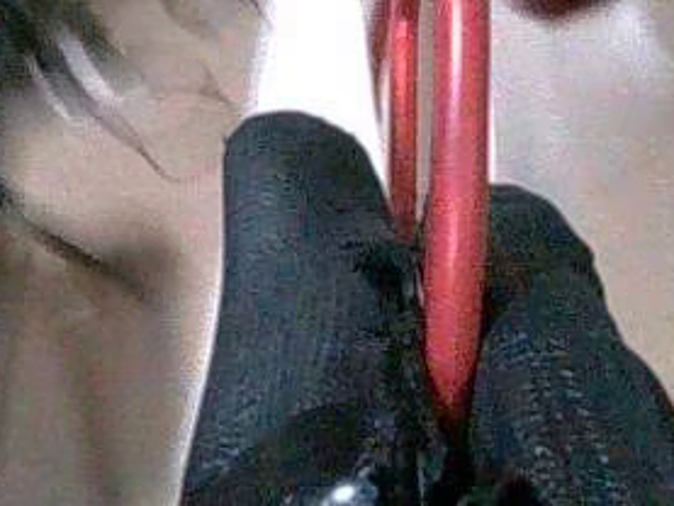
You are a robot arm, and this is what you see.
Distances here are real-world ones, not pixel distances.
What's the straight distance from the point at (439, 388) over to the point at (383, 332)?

Around 0.2 inches

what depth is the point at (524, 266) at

Around 3.0 inches

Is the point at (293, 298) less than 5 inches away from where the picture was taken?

Yes

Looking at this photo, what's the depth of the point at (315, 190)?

Around 3.1 inches

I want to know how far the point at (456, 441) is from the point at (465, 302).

Around 0.4 inches

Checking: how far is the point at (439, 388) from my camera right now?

Around 2.7 inches

